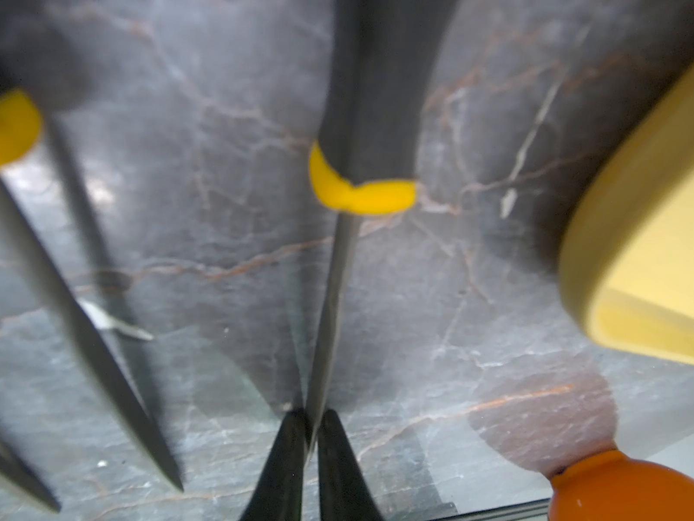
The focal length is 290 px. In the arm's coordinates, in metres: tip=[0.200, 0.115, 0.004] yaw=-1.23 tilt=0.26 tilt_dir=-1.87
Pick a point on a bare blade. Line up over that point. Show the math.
Bare blade: pixel (348, 223)
Where the gripper would land: (310, 418)
Gap right in the image ~ 0.007 m
Gap up in the image ~ 0.070 m
Image right, in the arm's axes = (cos(yaw), sin(yaw)) = (cos(-1.23), sin(-1.23)) = (0.334, -0.942)
Image up, in the arm's axes = (-sin(yaw), cos(yaw)) = (0.942, 0.334)
Move = gap right * image right + gap up * image up = 0.007 * (0.334, -0.942) + 0.070 * (0.942, 0.334) = (0.068, 0.017) m
New position = tip + move = (0.200, 0.115) + (0.068, 0.017) = (0.268, 0.132) m
Distance to move = sqrt(0.068**2 + 0.017**2) = 0.070 m
Lined up before the move (within 0.02 m)? 0.070 >= 0.02, so no
